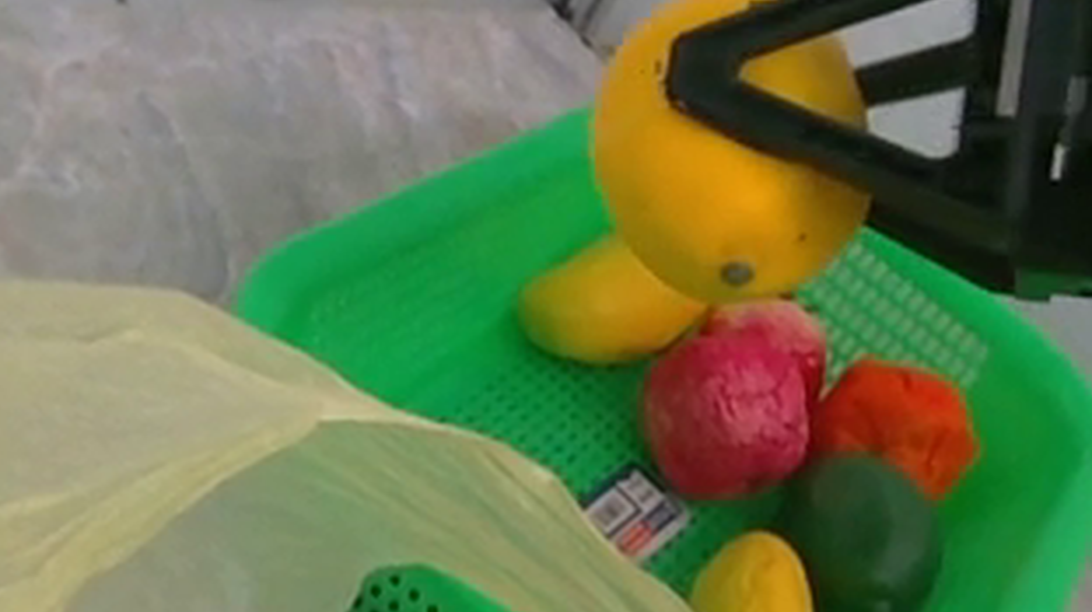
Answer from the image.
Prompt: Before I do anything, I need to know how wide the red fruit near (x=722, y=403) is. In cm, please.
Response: Roughly 6.5 cm.

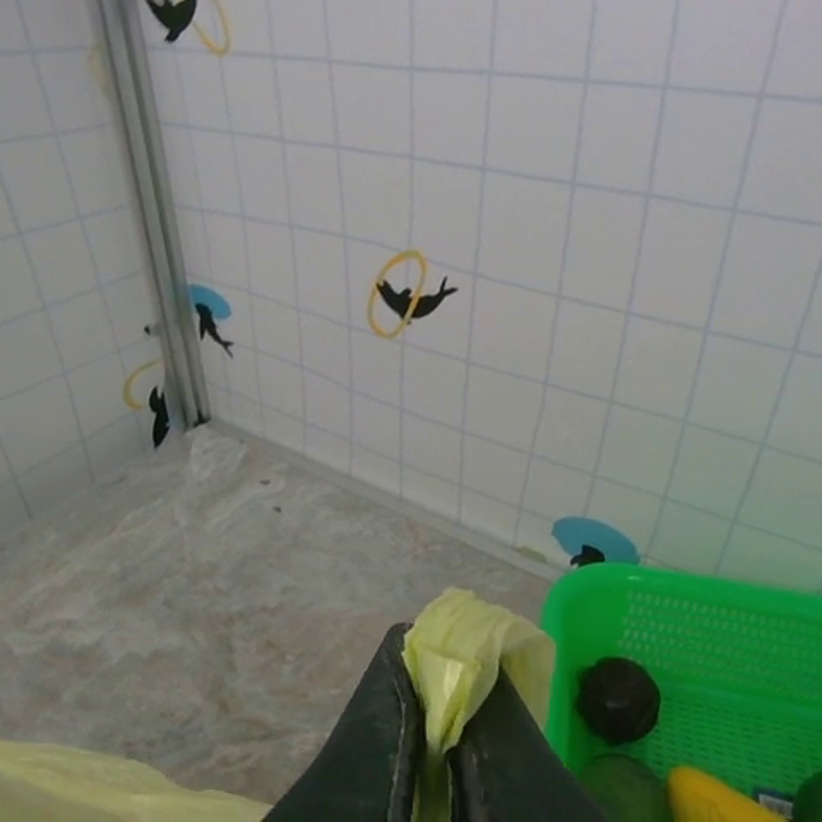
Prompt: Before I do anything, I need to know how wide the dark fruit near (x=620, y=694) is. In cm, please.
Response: Roughly 5.9 cm.

